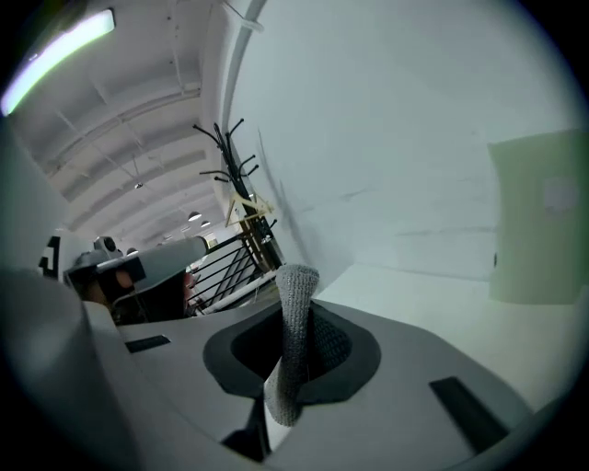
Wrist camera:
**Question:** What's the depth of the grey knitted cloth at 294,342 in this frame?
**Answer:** 0.081 meters or so.

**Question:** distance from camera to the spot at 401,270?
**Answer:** About 0.379 meters from the camera.

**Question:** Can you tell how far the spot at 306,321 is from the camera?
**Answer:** Depth: 0.086 meters.

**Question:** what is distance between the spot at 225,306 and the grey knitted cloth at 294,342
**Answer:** Close to 2.662 meters.

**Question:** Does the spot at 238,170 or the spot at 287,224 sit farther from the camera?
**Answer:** That's the spot at 287,224.

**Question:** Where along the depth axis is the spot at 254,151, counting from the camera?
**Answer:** Approximately 0.895 meters.

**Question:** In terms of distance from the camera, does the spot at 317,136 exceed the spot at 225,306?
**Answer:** no

